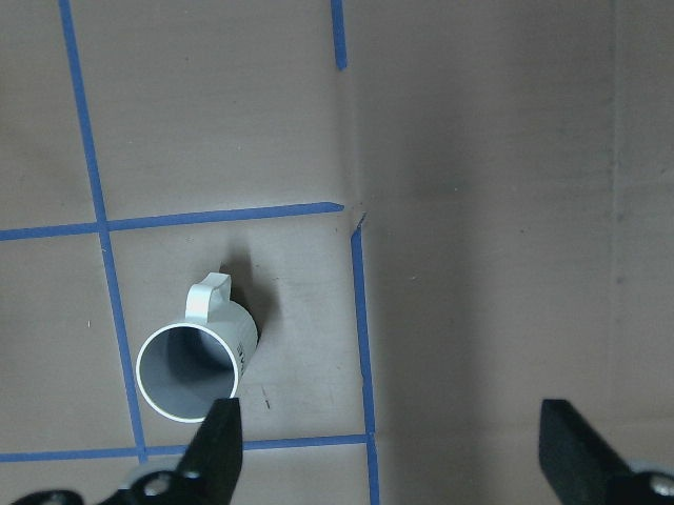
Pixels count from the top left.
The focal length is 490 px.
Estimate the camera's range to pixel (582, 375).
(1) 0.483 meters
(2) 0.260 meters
1
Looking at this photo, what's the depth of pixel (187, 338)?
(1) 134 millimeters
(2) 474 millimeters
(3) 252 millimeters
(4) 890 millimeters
2
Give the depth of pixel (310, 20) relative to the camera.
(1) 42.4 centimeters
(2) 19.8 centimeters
1
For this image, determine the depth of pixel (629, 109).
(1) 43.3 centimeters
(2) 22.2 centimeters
1
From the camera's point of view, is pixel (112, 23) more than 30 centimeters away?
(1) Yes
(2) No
1
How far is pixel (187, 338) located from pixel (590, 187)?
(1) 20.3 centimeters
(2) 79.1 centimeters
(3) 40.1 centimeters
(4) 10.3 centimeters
3
